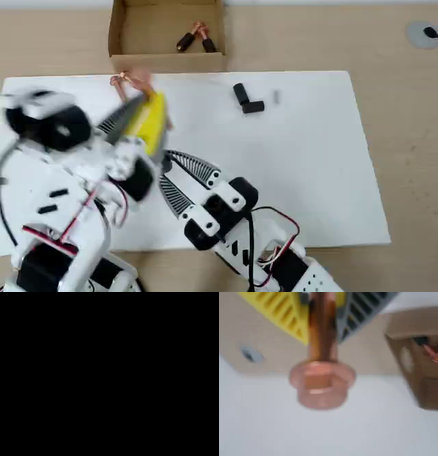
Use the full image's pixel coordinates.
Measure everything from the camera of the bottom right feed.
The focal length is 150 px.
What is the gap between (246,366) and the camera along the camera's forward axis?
1.338 ft

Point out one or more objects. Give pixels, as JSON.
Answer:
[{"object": "copper bolt", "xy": [322, 382]}]
